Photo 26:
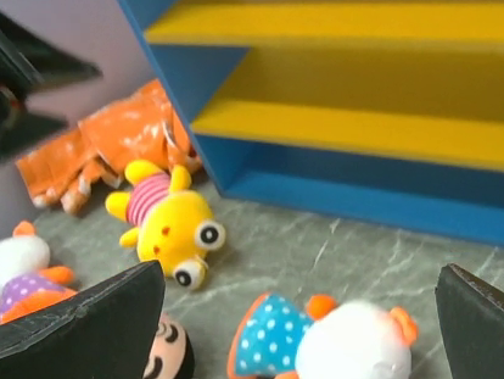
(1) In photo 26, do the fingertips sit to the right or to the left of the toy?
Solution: Left
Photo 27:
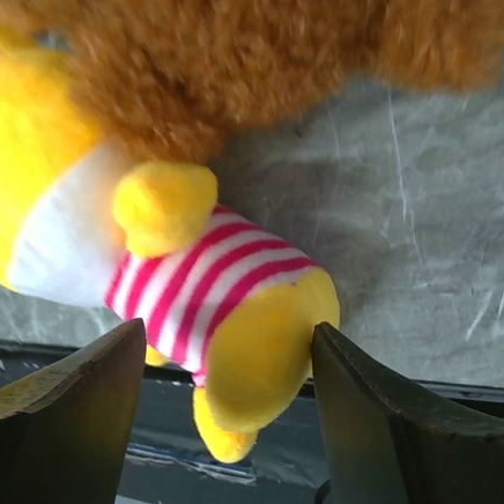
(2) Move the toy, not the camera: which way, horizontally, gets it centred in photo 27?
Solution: Right
